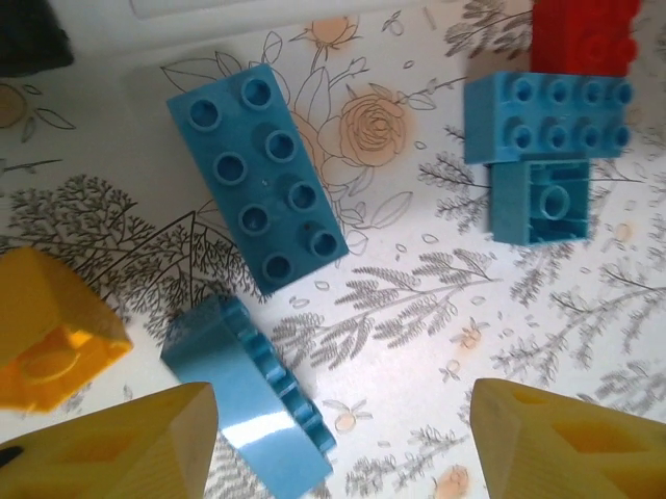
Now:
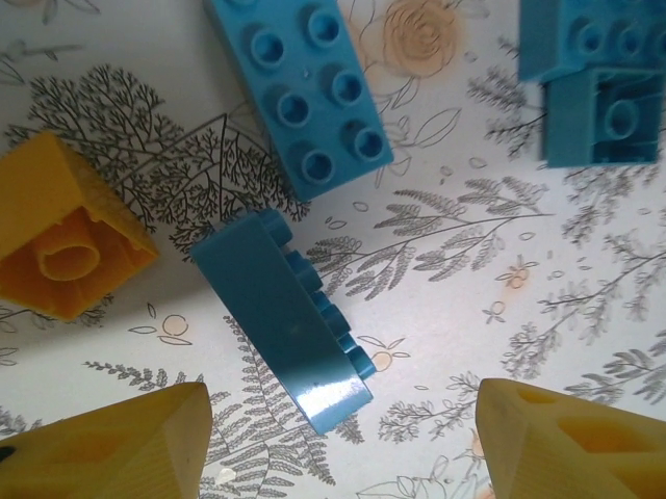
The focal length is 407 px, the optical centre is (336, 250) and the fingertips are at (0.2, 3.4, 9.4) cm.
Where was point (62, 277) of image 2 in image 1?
[44, 378]
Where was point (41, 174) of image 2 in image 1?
[21, 293]
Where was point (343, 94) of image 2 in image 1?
[300, 201]
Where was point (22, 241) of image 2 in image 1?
[6, 360]
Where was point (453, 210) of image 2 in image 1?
[408, 282]
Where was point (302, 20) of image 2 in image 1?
[260, 140]
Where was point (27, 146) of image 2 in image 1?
[7, 259]
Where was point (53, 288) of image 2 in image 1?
[35, 388]
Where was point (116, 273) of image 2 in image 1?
[93, 366]
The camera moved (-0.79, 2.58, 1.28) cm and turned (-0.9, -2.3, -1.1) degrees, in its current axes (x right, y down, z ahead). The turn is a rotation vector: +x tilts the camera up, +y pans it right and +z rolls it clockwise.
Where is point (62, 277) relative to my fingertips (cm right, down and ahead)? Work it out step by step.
Same point in image 1: (44, 378)
Lens distortion: small
Without the rotation = (44, 378) rotated by (0.9, 2.3, 1.1) degrees = (67, 362)
Parallax in y = 362 - 277 = 85 px
Pixels from centre = 362 - 250 = 112 px
Depth = (focal length * move down - pixels from centre * move ahead) / parallax = (407 * 2.58 - 112 * 1.28) / 85 = (1050.06 - 143.36) / 85 = 906.7 / 85 = 10.7 cm
Right of the camera = (x - centre x) * depth / focal length = (62 - 336) * 10.7 / 407 = -7.2 cm
Down from the camera = (y - centre y) * depth / focal length = (277 - 250) * 10.7 / 407 = 0.7 cm
Offset = (right, down, depth) - fingertips = (-7.2, 0.7, 10.7) - (0.2, 3.4, 9.4) = (-7.4, -2.7, 1.3) cm
Between the fingers? no
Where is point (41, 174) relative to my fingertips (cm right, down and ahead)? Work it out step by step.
Same point in image 1: (21, 293)
Lens distortion: small
Without the rotation = (21, 293) rotated by (0.9, 2.3, 1.1) degrees = (46, 280)
Parallax in y = 280 - 174 = 106 px
Pixels from centre = 280 - 250 = 30 px
Depth = (focal length * move down - pixels from centre * move ahead) / parallax = (407 * 2.58 - 30 * 1.28) / 106 = (1050.06 - 38.4) / 106 = 1011.66 / 106 = 9.5 cm
Right of the camera = (x - centre x) * depth / focal length = (41 - 336) * 9.5 / 407 = -6.9 cm
Down from the camera = (y - centre y) * depth / focal length = (174 - 250) * 9.5 / 407 = -1.8 cm
Offset = (right, down, depth) - fingertips = (-6.9, -1.8, 9.5) - (0.2, 3.4, 9.4) = (-7.1, -5.2, 0.1) cm
Between the fingers? no
